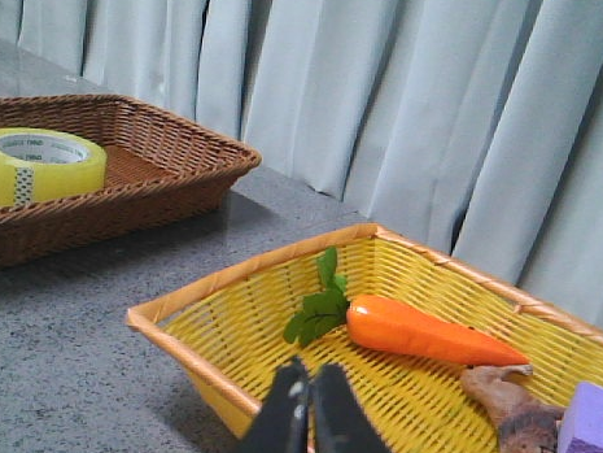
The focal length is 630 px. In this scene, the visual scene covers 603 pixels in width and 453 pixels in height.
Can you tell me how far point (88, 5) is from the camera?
1.034 m

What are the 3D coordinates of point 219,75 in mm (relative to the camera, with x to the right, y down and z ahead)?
(-110, -203, 864)

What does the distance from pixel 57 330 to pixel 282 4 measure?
505 millimetres

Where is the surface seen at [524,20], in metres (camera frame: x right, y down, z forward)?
(0.219, -0.202, 0.628)

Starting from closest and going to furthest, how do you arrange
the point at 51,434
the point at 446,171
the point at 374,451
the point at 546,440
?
1. the point at 374,451
2. the point at 51,434
3. the point at 546,440
4. the point at 446,171

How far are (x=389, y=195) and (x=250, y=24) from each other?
11.63 inches

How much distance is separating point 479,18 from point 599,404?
0.397 metres

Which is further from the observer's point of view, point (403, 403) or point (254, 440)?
point (403, 403)

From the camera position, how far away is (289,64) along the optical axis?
31.27 inches

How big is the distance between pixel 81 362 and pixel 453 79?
45.1 cm

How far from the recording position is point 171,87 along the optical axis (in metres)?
0.926

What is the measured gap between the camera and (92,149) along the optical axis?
591 mm

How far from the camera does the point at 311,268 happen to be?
504 mm

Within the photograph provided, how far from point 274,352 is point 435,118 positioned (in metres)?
0.339

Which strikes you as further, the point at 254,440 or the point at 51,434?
the point at 51,434

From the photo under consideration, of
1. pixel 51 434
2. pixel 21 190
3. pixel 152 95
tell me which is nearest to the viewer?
pixel 51 434

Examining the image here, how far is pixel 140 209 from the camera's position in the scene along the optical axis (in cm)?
56.1

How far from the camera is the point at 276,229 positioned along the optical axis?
681 mm

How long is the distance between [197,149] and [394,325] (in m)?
0.343

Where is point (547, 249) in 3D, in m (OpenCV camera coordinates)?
(0.261, 0.025, 0.672)

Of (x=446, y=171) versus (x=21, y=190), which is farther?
(x=446, y=171)

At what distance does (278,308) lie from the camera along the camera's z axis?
470mm

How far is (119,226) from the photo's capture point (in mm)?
560
